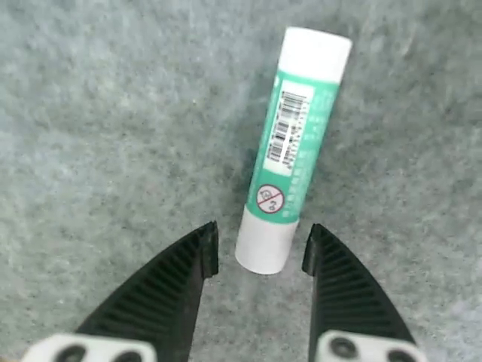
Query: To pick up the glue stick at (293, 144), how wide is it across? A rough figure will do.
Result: 20 mm
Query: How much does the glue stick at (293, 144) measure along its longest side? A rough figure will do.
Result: 88 mm
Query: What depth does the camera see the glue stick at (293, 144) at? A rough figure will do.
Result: 111 mm
